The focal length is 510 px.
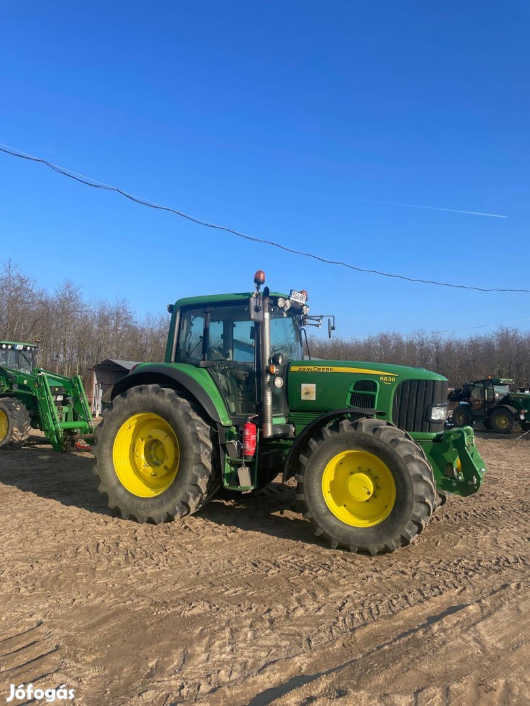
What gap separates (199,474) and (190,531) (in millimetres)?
572

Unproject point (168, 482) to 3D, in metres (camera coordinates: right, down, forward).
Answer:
(-1.03, 1.38, 5.43)

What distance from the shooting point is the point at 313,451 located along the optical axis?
15.1ft

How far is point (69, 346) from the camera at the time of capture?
29250 mm

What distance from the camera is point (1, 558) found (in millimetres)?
4234

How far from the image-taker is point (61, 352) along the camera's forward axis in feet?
95.3

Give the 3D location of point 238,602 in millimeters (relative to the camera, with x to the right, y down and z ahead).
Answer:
(-182, 1714, 3504)

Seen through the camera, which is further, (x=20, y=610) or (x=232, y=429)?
(x=232, y=429)

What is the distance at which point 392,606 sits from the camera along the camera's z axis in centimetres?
345

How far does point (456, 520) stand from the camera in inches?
217

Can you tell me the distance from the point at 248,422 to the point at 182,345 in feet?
4.60

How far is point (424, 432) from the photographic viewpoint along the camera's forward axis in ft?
16.3

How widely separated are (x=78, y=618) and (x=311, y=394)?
2.90 meters

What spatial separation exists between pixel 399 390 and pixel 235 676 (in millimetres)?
3134

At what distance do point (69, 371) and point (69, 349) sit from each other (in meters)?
1.34

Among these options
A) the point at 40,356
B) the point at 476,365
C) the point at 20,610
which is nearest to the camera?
the point at 20,610

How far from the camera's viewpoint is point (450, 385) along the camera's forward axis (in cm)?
3369

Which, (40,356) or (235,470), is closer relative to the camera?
(235,470)

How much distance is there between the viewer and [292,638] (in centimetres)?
301

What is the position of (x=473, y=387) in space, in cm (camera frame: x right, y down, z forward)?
(733, 121, 1794)

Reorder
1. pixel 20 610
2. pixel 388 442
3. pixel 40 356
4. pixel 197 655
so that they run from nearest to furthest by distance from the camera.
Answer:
1. pixel 197 655
2. pixel 20 610
3. pixel 388 442
4. pixel 40 356

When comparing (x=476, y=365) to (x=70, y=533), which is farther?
(x=476, y=365)

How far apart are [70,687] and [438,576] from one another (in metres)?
2.74
